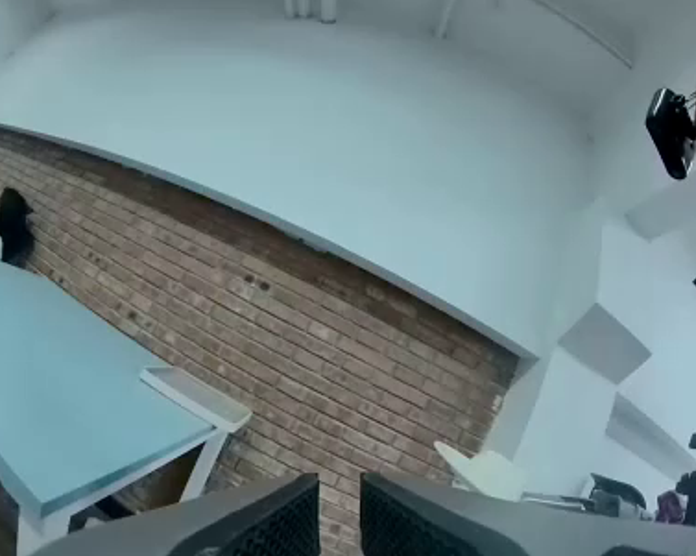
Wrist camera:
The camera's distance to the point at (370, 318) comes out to 1.052 metres.
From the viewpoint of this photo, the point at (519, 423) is 0.826 metres away.
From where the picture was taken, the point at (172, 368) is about 0.810 metres away.
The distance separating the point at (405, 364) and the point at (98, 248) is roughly 1.469 metres.
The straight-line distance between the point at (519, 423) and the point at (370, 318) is 0.683 metres.
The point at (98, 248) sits 1.054 metres from the camera.
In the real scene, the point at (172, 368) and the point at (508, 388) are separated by 1.299 metres, point to point.
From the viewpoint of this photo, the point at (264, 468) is 0.831 metres away.
